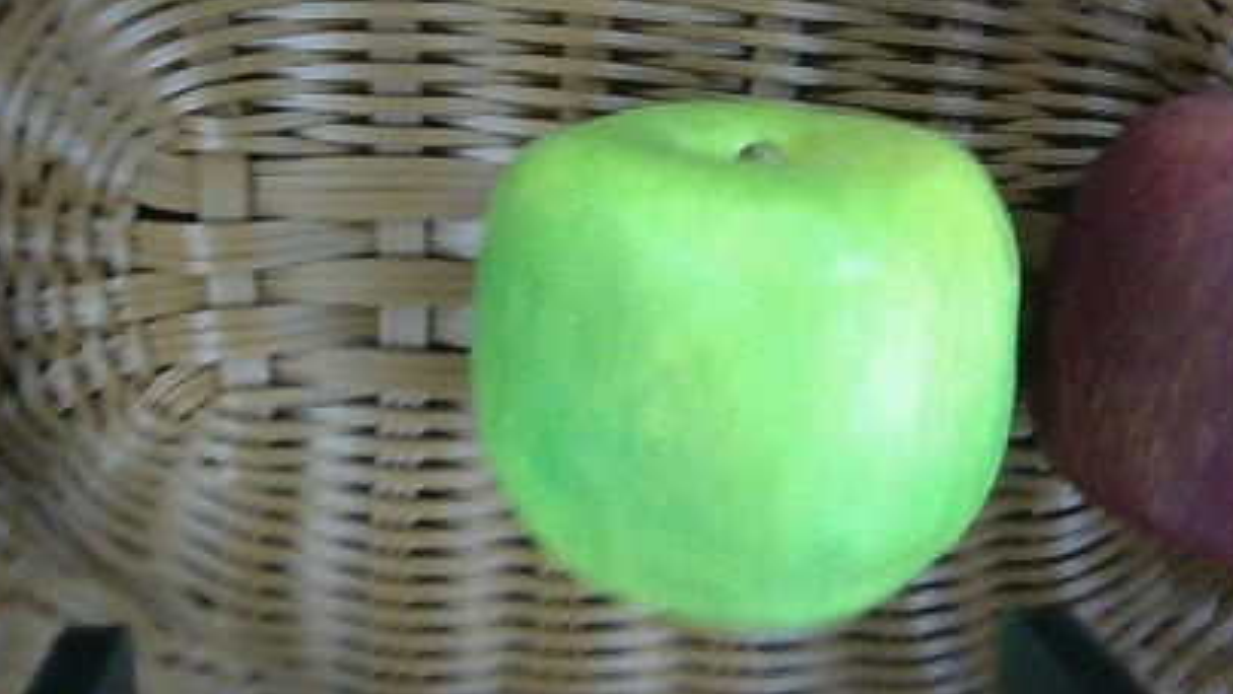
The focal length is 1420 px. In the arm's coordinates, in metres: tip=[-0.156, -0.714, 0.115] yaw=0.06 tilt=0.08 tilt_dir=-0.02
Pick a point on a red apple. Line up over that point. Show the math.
Red apple: at (1228, 382)
Going straight down, the gripper lands at: (512, 501)
Gap right in the image ≈ 0.104 m
Gap up in the image ≈ 0.015 m
Image right, in the arm's axes = (cos(yaw), sin(yaw)) = (cos(0.06), sin(0.06)) = (0.998, 0.060)
Image up, in the arm's axes = (-sin(yaw), cos(yaw)) = (-0.060, 0.998)
Move = gap right * image right + gap up * image up = 0.104 * (0.998, 0.060) + 0.015 * (-0.060, 0.998) = (0.103, 0.021) m
New position = tip + move = (-0.156, -0.714) + (0.103, 0.021) = (-0.053, -0.693) m
Distance to move = sqrt(0.103^2 + 0.021^2) = 0.105 m
Lined up already (within 0.02 m)? 0.105 >= 0.02, so no
